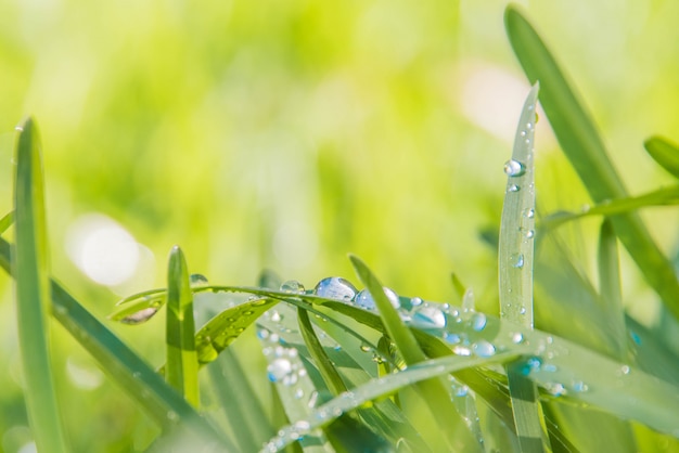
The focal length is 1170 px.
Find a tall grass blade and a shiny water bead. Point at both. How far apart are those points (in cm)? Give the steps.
Tall grass blade: at (180, 331), depth ≈ 13.4 cm
Shiny water bead: at (370, 301), depth ≈ 13.4 cm
Difference in the image plane ≈ 2.2 cm
Depth difference = 13.4 − 13.4 = 0.0 cm
Distance = √(difference in the image plane² + depth difference²) = √(2.2² + 0.0²) = 2.2 cm
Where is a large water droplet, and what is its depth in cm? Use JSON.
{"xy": [335, 288], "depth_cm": 13.8}
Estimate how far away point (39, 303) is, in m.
0.117
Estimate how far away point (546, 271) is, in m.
0.174
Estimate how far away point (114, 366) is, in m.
0.123
